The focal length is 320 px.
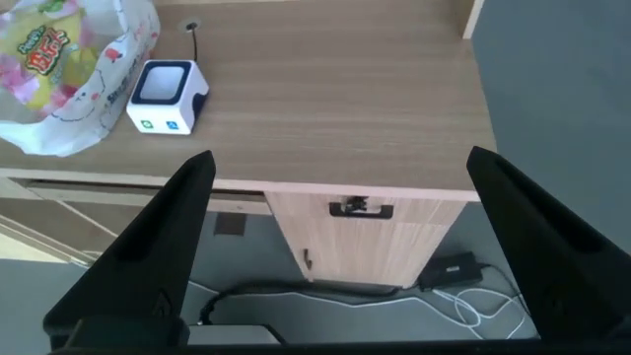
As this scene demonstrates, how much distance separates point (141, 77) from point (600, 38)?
2.148m

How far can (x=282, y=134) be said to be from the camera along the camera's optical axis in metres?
0.516

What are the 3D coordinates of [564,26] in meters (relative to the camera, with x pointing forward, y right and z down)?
(1.662, 1.301, -0.783)

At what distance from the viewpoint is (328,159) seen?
48.7cm

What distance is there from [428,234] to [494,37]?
4.893 feet

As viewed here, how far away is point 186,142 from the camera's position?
51.8 centimetres

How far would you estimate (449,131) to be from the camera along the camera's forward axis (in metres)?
0.500

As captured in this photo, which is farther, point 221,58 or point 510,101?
point 510,101

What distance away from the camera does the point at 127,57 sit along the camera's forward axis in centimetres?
54.2

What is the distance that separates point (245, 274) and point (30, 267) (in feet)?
2.606

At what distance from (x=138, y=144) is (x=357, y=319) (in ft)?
2.587

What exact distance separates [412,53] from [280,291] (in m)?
0.800

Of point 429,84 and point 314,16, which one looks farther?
point 314,16

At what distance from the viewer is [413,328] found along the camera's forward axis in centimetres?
95.2

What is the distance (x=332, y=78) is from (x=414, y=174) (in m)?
0.234

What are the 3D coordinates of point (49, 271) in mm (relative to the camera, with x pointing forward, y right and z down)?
(1132, -938, 337)

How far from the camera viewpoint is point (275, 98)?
0.561 m

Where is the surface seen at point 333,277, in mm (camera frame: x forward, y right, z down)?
(890, 54, 279)

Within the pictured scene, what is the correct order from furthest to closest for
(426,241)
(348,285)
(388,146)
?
(348,285) → (426,241) → (388,146)

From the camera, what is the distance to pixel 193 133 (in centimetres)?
52.6

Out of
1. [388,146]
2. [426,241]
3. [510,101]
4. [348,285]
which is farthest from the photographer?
[510,101]

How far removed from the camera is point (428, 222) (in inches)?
21.26

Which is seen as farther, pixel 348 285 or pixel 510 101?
pixel 510 101
